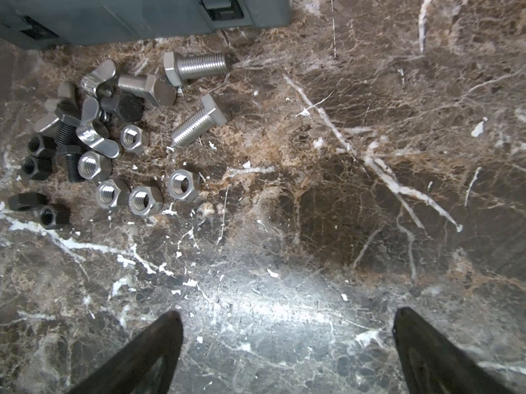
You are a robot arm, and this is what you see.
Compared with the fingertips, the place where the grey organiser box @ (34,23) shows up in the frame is higher.
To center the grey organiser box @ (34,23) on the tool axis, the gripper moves 0.226 m left and 0.127 m up.
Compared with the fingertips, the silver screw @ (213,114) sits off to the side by 0.059 m left.
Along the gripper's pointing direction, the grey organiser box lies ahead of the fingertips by 0.173 m.
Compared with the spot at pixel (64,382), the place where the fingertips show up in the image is higher.
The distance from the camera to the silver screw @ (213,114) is 0.172 m.
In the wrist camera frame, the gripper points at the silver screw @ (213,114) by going up.
